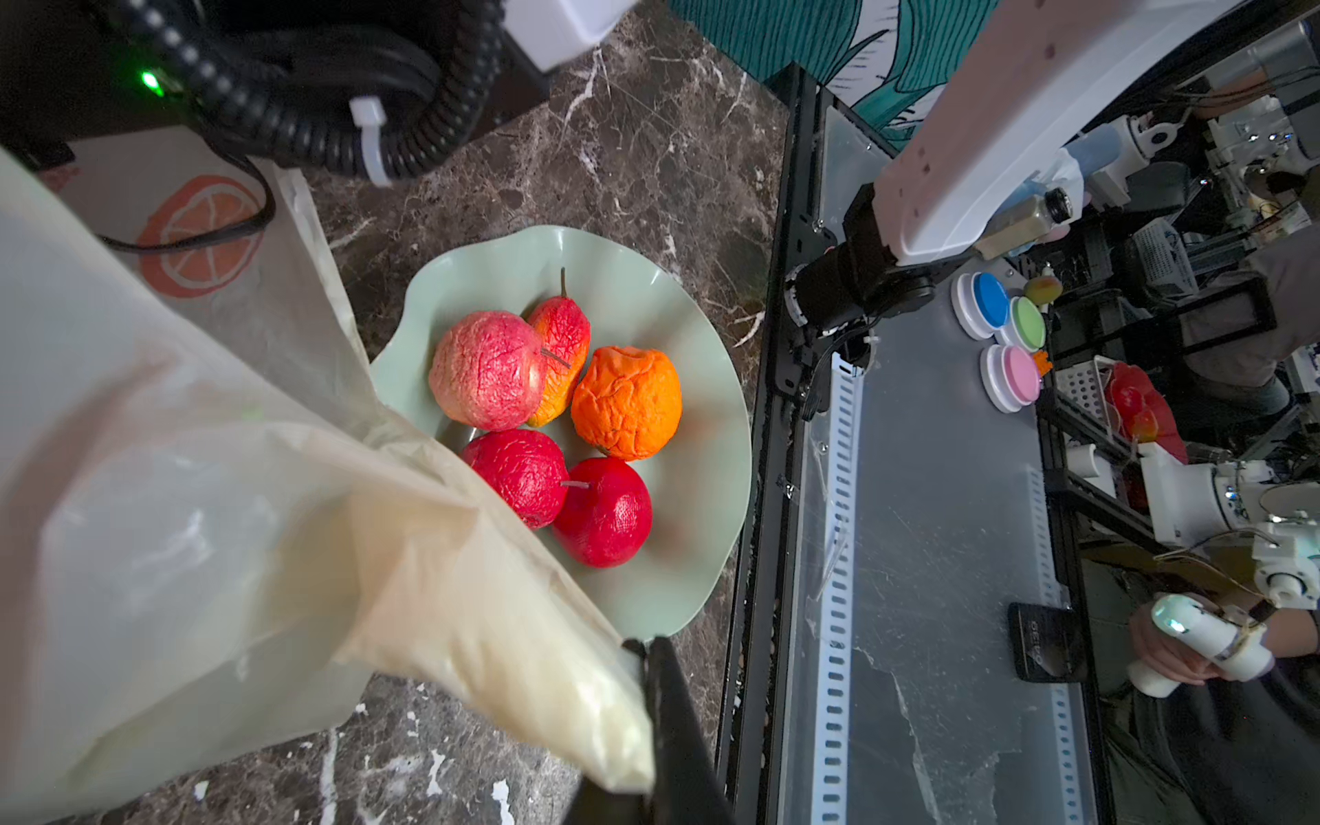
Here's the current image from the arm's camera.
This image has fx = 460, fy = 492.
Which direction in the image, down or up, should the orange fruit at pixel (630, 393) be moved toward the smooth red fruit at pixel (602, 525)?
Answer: Down.
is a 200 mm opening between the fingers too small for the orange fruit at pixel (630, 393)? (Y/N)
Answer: N.
